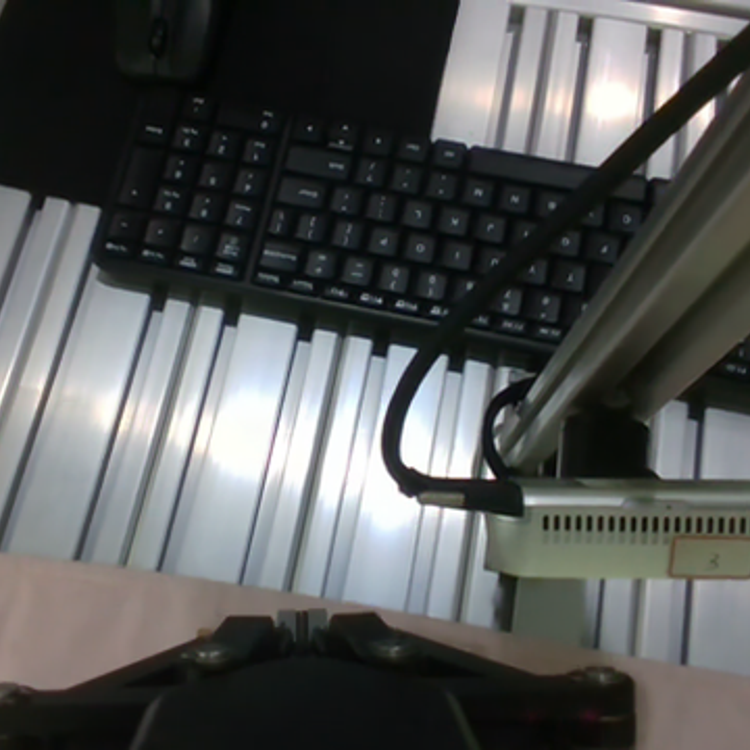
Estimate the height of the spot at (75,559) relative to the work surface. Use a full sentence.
Relative to the work surface, the height of the spot at (75,559) is 0 mm.
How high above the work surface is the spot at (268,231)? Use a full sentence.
The spot at (268,231) is 25 mm above the work surface.
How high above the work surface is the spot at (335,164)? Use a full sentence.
The spot at (335,164) is 26 mm above the work surface.
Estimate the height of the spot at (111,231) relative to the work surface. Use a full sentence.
Relative to the work surface, the height of the spot at (111,231) is 26 mm.
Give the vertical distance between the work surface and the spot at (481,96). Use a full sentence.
Measured up from the work surface, the spot at (481,96) is at 0 mm.
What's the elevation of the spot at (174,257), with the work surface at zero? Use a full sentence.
The spot at (174,257) is 23 mm above the work surface.
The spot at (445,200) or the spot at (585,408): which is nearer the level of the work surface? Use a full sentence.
Of the spot at (445,200) and the spot at (585,408), the spot at (445,200) is lower.
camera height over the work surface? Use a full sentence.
The camera is 455 mm above the work surface.
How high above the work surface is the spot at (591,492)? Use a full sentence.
The spot at (591,492) is 193 mm above the work surface.
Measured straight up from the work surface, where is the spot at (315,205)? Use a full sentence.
Measured up from the work surface, the spot at (315,205) is at 26 mm.
